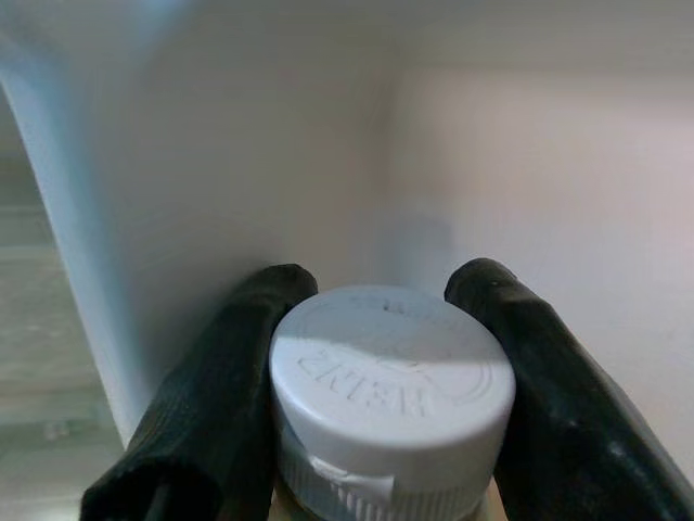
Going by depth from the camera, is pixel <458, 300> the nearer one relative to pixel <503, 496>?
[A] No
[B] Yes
A
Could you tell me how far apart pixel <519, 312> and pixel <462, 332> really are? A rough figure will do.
10 millimeters
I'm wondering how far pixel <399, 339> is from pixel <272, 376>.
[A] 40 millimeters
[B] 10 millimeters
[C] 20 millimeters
C
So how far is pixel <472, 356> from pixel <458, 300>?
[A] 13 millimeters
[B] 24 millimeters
B
